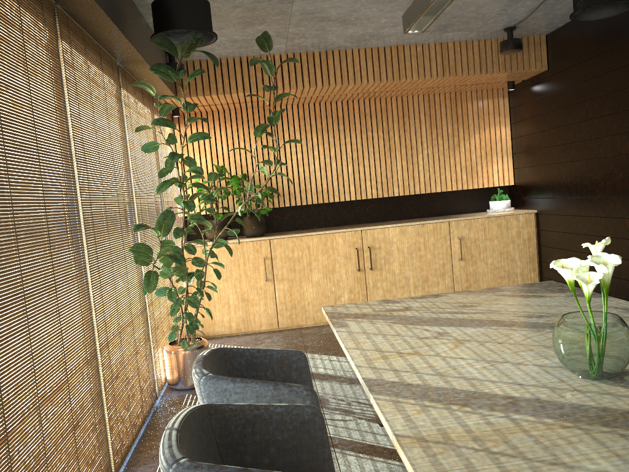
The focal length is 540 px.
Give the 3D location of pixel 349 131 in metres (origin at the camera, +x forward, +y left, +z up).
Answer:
(8.05, -0.52, 1.54)

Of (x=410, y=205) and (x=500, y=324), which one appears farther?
(x=410, y=205)

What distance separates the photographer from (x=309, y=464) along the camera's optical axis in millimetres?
2382

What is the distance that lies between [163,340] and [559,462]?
4543 millimetres

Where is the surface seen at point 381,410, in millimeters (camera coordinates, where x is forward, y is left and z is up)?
(2049, -251, -657)

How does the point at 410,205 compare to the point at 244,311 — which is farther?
the point at 410,205

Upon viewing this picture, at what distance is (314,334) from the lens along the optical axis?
6938mm

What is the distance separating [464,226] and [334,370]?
3124 mm

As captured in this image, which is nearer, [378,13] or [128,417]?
[128,417]

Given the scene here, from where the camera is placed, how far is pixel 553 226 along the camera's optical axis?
23.4 feet

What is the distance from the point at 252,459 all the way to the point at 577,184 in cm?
560

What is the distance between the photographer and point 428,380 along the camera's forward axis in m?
2.33

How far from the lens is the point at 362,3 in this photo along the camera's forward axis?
508 centimetres

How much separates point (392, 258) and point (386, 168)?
1405 mm

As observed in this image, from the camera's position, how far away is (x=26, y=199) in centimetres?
265

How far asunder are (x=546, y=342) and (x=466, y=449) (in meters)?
1.21

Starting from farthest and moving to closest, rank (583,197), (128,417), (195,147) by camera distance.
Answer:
(195,147) > (583,197) > (128,417)

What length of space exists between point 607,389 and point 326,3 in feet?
13.5

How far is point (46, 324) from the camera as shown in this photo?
2768 mm

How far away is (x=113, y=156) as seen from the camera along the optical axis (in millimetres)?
4336

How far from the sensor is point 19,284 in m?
2.49

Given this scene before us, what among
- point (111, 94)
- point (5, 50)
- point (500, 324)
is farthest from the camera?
point (111, 94)

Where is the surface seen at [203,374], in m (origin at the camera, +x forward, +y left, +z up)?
(2.71, 0.55, -0.69)
